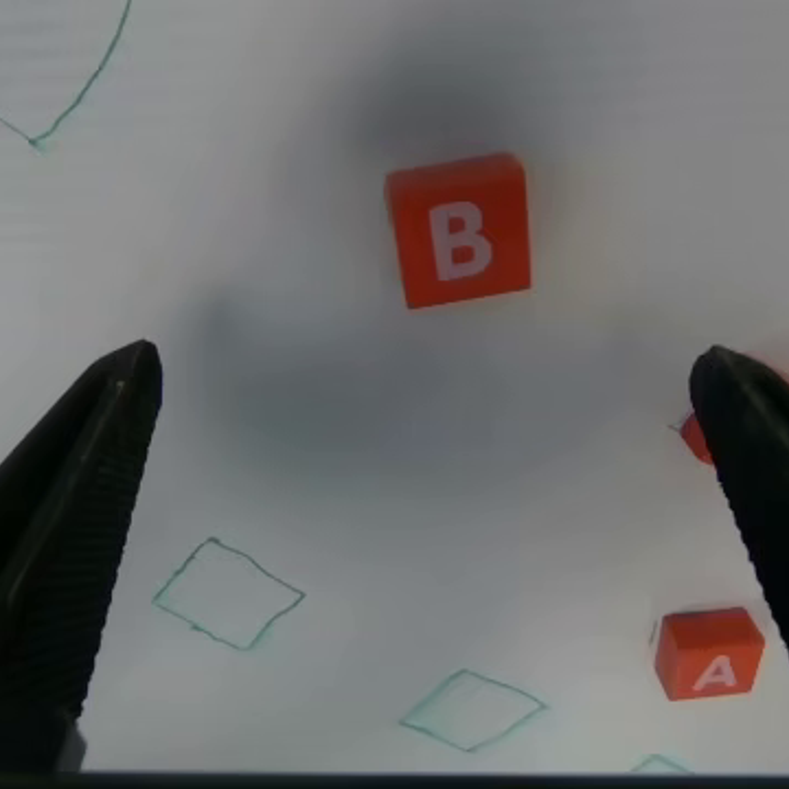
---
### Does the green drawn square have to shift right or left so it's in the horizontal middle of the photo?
right

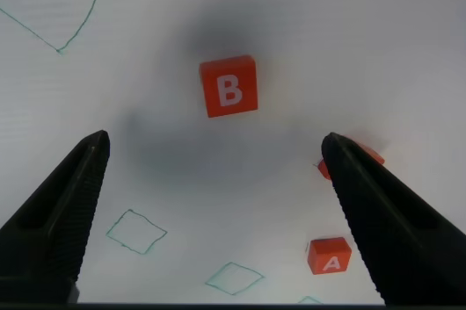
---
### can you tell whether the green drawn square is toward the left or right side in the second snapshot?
left

